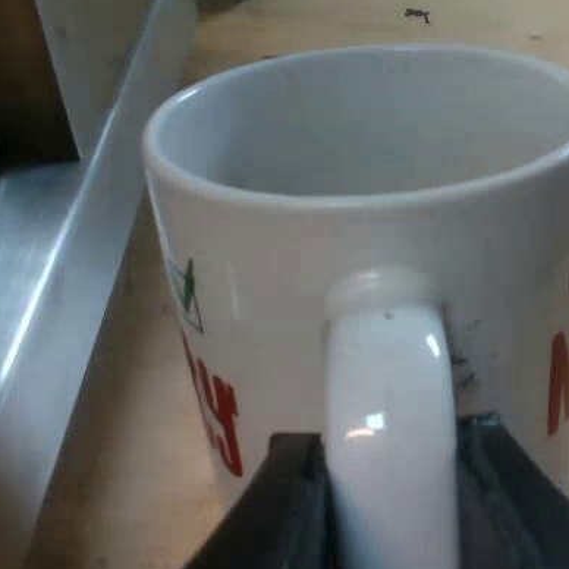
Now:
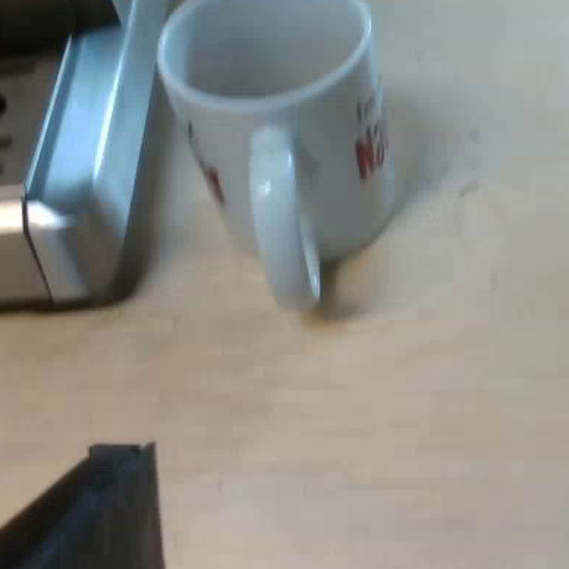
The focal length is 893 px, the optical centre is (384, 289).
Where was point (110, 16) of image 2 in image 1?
[59, 149]
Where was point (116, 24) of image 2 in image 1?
[68, 159]
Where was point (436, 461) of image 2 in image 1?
out of view
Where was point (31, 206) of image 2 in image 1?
out of view
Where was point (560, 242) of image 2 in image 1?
out of view
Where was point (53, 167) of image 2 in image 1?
out of view
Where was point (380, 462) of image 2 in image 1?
out of view
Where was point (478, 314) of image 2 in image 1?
out of view
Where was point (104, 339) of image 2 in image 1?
out of view
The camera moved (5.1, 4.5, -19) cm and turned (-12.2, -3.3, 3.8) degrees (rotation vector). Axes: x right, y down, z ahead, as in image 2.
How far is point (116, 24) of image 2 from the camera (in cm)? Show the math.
In image 1: (68, 159)
Lens distortion: small
Corrected for the turn = (68, 159) rotated by (12.2, 3.3, -3.8) degrees = (95, -19)
Parallax in y = -19 - 24 = -43 px
Pixels from centre = -19 - 289 = -308 px
Depth = (focal length * move down - pixels from centre * move ahead) / parallax = (893 * 4.5 - (-308) * (-19)) / (-43) = (4018.5 - 5852) / (-43) = -1833.5 / (-43) = 42.6 cm
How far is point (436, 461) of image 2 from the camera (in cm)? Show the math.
In image 1: out of view, so can't triangulate
Depth by eye ≈ 32.3 cm
